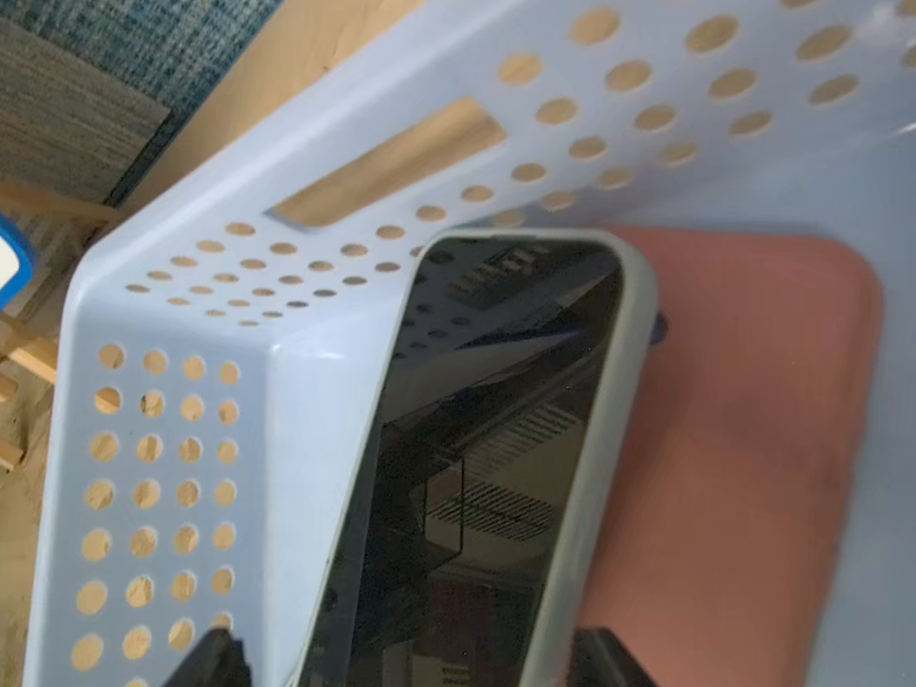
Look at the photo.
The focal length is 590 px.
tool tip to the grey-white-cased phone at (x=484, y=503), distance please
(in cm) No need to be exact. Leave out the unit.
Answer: 5
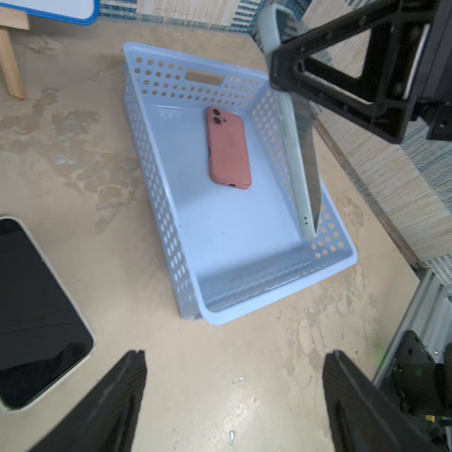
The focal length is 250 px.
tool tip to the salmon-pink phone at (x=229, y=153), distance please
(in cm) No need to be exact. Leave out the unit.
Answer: 35
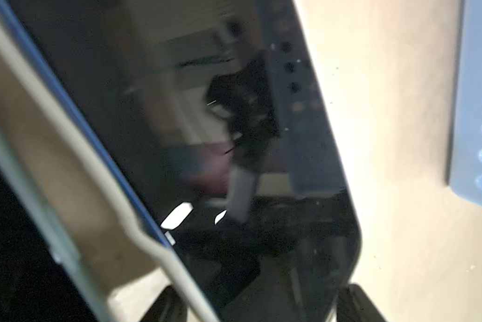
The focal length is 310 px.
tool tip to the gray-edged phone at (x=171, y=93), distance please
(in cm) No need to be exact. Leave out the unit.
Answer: 6
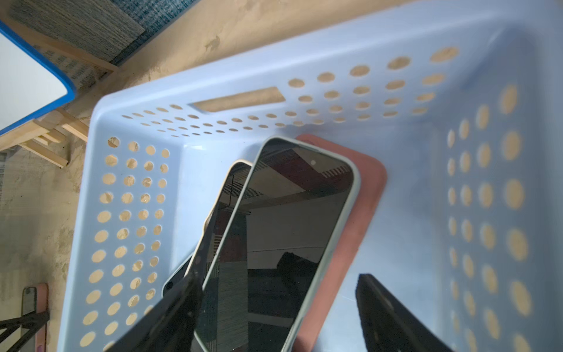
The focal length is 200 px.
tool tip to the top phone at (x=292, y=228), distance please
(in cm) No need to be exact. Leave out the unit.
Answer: 4
